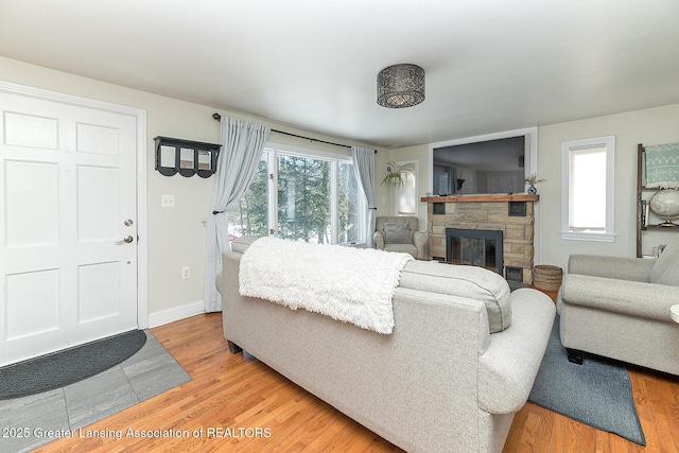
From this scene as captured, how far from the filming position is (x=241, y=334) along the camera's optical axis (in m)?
2.15

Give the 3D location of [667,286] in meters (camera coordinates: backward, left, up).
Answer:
(-1.82, -2.00, -0.37)

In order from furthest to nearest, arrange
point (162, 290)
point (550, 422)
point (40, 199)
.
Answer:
point (162, 290) → point (40, 199) → point (550, 422)

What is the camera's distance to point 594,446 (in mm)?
1425

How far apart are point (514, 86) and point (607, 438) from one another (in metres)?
2.67

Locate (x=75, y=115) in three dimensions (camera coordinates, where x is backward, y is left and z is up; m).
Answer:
(-2.48, 2.18, 0.92)

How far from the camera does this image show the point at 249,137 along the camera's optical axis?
3.49 m

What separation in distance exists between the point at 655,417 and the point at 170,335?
3413 millimetres

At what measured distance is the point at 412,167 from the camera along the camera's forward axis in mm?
5461

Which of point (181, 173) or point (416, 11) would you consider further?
point (181, 173)

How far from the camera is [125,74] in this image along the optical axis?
8.06 ft

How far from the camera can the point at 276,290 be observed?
5.65 feet

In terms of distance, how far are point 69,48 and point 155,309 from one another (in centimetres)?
223

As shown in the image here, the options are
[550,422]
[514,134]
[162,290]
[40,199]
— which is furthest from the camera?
[514,134]

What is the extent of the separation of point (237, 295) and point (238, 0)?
1.79m

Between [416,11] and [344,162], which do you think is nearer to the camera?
[416,11]

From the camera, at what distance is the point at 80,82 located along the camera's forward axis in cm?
249

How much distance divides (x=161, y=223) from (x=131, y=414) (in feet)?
5.84

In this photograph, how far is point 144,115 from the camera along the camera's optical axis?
2818mm

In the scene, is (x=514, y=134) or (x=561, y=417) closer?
(x=561, y=417)

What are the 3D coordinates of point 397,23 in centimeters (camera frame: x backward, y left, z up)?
(-179, -35, 121)

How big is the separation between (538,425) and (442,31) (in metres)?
2.31

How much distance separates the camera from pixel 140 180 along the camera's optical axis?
9.23ft
